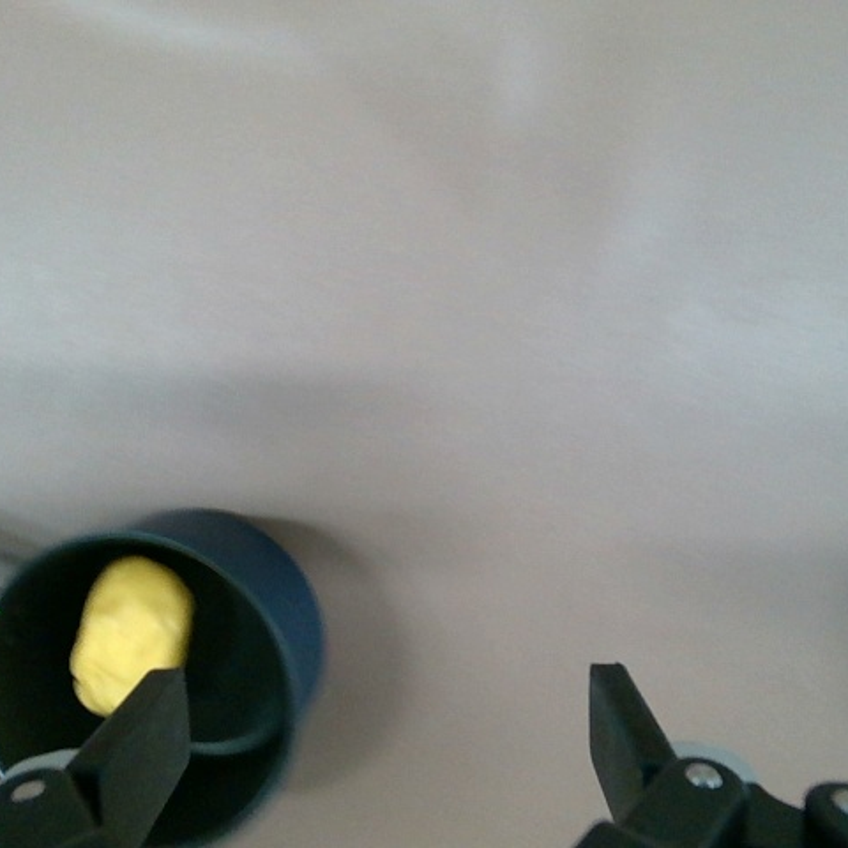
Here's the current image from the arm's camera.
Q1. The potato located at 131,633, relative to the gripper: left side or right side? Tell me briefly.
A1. My answer: left.

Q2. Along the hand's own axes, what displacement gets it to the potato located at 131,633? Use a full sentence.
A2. It's 5.9 inches left, 2.9 inches down and 7.7 inches forward in the gripper's frame.

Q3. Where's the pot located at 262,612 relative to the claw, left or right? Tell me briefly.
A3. The answer is left.

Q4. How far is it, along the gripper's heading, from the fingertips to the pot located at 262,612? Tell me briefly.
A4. Looks like 6.0 inches.

